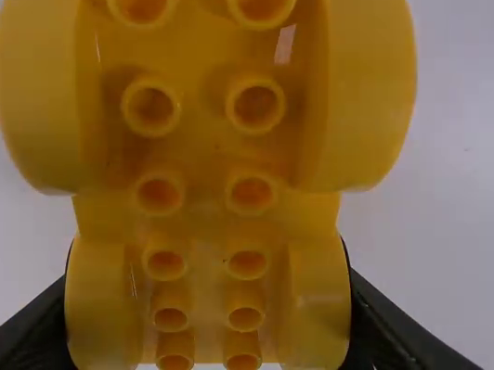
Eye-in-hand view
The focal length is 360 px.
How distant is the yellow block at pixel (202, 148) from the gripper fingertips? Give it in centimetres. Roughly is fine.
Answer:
Roughly 5 centimetres.
